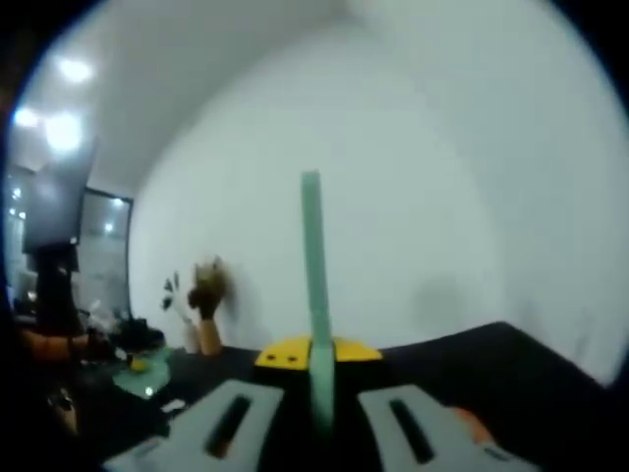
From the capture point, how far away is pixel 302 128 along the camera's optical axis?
2.304ft

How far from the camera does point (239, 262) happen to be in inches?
29.35

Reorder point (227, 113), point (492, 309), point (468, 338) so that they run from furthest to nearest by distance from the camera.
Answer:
point (227, 113)
point (492, 309)
point (468, 338)

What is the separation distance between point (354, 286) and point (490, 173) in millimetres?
510

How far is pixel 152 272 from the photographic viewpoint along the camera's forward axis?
1.189 meters

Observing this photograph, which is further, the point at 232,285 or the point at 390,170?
the point at 232,285

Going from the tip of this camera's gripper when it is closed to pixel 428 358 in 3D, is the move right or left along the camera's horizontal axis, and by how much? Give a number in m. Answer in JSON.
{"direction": "right", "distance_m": 0.207}

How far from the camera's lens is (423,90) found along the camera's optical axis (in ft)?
1.689

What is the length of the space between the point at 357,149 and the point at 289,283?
18.57 inches

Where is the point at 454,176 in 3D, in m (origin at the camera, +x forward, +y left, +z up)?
(0.464, -0.358, 0.165)

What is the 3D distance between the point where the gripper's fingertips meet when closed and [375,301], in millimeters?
429

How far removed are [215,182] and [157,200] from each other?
0.935m

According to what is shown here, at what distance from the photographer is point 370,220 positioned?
1.822ft

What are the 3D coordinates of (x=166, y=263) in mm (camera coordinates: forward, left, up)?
(1064, 1029, -171)

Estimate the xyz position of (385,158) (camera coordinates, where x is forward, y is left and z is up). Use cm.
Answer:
(55.6, -18.3, 22.9)

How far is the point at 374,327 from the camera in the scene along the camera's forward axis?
51.0 centimetres

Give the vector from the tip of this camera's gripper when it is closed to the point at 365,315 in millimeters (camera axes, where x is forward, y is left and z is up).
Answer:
(399, -103, -157)

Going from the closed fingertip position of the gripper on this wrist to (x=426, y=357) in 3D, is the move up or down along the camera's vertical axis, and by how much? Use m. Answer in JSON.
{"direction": "down", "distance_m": 0.198}

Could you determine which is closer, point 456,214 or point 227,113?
point 456,214

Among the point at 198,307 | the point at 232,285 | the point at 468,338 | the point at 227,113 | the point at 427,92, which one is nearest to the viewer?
the point at 468,338

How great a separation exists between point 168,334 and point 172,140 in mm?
1667

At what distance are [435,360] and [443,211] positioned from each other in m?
0.361

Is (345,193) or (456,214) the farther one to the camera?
(345,193)

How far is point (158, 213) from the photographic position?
48.51 inches

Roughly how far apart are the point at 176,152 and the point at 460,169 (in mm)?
1822

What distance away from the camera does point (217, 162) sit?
91.6 cm

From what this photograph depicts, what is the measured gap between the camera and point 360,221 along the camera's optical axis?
0.567 m
